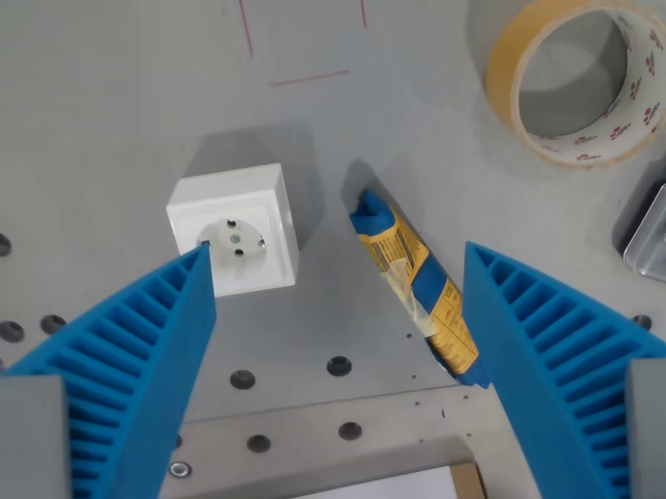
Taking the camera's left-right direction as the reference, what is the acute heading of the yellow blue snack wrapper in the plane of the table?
59°
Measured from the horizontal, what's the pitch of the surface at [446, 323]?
42°
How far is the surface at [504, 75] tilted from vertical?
1°
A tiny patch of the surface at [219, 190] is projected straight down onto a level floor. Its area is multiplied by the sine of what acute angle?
1°
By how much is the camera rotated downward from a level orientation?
64°
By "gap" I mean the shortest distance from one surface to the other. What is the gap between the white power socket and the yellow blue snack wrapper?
1.4 inches
